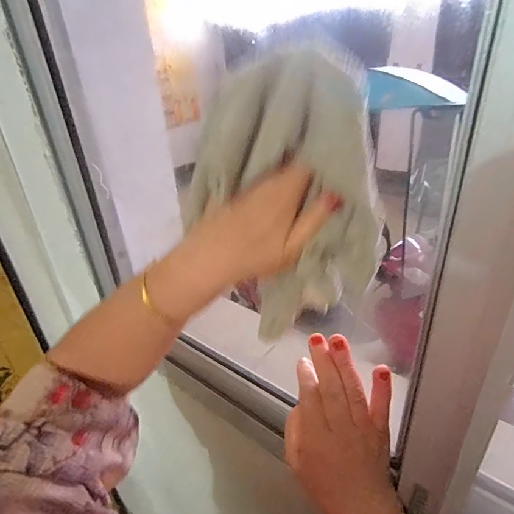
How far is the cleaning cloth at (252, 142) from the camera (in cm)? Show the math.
Edge pixels: (278, 50), (278, 340)
True size ≈ 19.8 cm
Apparent size = 340 − 50 = 290 px
Focal length ≈ 350 px
Distance = focal length × true size ÷ apparent size = 350 × 19.8 ÷ 290 = 23.9 cm
